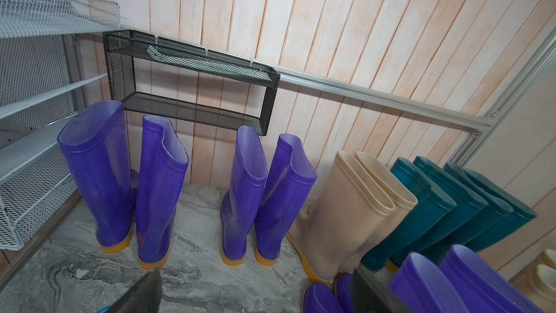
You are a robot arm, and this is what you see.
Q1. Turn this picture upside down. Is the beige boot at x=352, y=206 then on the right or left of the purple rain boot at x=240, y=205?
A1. left

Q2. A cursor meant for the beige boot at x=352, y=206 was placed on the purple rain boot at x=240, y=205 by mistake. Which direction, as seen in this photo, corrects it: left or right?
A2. right

